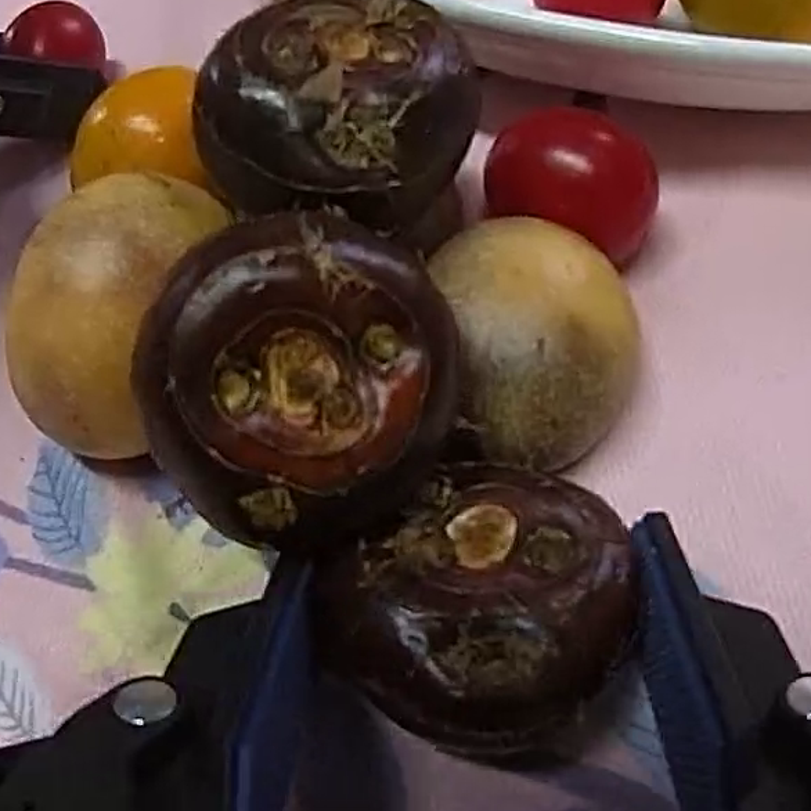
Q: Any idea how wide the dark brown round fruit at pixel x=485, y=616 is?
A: 3.4 centimetres
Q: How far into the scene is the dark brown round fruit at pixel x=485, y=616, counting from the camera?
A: 9.9 centimetres
